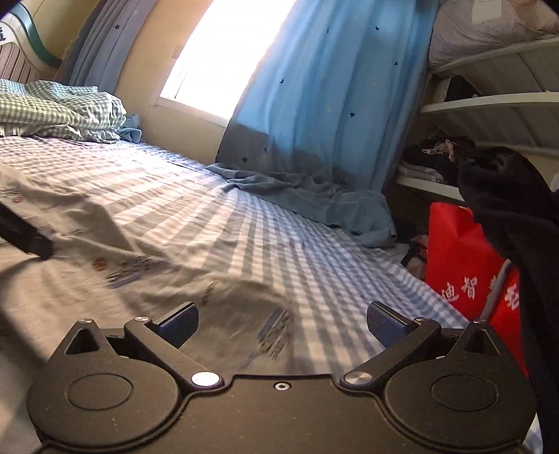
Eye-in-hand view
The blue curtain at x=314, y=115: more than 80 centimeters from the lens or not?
yes
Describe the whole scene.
A bedroom is seen from low over a bed with a checked sheet, with a loose patterned cloth lying in front of the gripper. A bright window with blue curtains is behind the bed. On the right, shelves hold dark fabrics and a bulky bundle, with a red bag and dark cloth nearby.
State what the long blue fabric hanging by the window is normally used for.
Blocking light and giving privacy.
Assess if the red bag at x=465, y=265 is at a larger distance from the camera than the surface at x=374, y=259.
no
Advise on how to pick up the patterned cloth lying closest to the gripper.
Pinch a raised fold and lift gently.
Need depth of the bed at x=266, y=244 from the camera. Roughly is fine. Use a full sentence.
In camera coordinates, the bed at x=266, y=244 has a depth of 49 centimeters.
